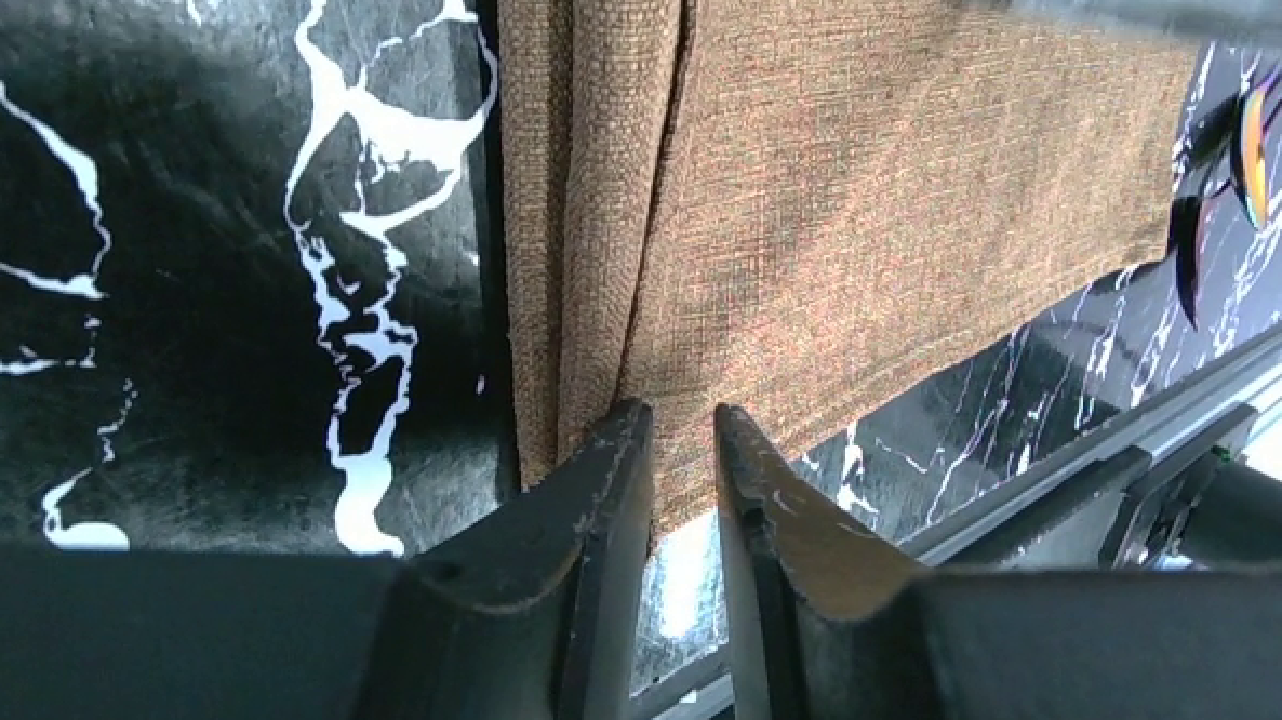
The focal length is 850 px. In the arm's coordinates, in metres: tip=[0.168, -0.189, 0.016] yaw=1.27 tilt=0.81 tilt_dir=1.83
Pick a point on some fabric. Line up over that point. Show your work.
Fabric: at (837, 176)
Going straight down, the gripper lands at: (661, 413)
Gap right in the picture ≈ 0.042 m
Gap up in the picture ≈ 0.036 m
Picture right, in the arm's axes = (cos(yaw), sin(yaw)) = (cos(1.27), sin(1.27)) = (0.296, 0.955)
Picture up, in the arm's axes = (-sin(yaw), cos(yaw)) = (-0.955, 0.296)
Move = gap right * picture right + gap up * picture up = 0.042 * (0.296, 0.955) + 0.036 * (-0.955, 0.296) = (-0.022, 0.051) m
Goal = tip + move = (0.168, -0.189) + (-0.022, 0.051) = (0.146, -0.138) m
Distance to move = sqrt((-0.022)^2 + 0.051^2) = 0.056 m
Already lined up (within 0.02 m)? 0.056 >= 0.02, so no
